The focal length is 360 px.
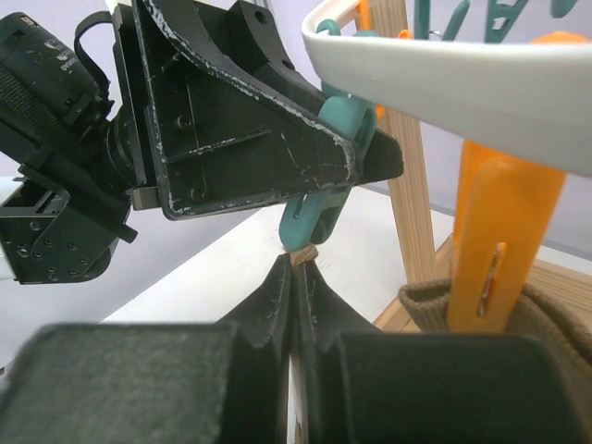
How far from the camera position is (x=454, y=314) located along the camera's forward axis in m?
0.10

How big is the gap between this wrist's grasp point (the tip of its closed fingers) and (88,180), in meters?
0.16

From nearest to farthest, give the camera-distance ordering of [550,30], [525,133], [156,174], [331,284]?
[525,133] → [156,174] → [550,30] → [331,284]

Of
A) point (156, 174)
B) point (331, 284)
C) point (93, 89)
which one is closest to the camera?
point (156, 174)

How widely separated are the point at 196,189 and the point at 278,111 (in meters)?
0.05

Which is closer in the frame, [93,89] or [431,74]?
[431,74]

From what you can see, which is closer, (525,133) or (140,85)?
(525,133)

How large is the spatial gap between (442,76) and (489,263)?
43 mm

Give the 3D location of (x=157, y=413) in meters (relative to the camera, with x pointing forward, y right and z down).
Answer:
(0.030, -0.012, 0.015)

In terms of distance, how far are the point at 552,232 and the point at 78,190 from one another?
2.098 ft

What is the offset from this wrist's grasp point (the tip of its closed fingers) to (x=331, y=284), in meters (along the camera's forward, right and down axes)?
(0.485, 0.062, 0.083)

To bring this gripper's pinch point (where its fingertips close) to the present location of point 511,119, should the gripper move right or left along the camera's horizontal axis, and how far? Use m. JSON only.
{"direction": "right", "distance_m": 0.038}

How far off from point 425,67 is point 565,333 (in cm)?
6.7

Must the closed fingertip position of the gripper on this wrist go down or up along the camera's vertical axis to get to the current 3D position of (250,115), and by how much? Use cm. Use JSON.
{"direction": "up", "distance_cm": 5.9}

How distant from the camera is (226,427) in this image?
0.118 feet

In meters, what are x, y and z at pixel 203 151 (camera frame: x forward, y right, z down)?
(0.149, -0.038, -0.031)

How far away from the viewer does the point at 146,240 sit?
0.79 meters

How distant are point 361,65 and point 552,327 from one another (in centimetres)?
7.9

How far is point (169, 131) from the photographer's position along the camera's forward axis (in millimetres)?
149

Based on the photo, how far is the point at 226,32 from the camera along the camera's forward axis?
179 millimetres

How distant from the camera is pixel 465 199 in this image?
83 mm

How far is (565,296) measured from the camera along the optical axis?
18.56 inches

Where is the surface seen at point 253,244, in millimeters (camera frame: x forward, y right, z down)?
(795, -95, 39)

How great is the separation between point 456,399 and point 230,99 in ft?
0.43

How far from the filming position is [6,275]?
0.804ft

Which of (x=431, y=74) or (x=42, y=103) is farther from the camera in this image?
(x=42, y=103)

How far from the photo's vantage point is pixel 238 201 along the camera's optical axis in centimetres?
14.2
